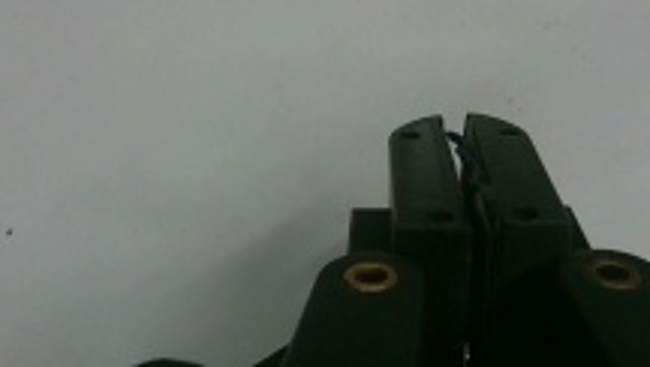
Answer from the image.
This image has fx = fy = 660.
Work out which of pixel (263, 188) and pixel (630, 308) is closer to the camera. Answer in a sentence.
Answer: Pixel (630, 308) is closest.
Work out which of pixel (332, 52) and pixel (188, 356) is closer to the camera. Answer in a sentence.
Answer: Pixel (188, 356) is closest.
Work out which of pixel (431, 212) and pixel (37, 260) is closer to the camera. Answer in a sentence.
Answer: Pixel (431, 212) is closest.
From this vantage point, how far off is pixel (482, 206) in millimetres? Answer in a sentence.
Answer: Its depth is about 85 millimetres.
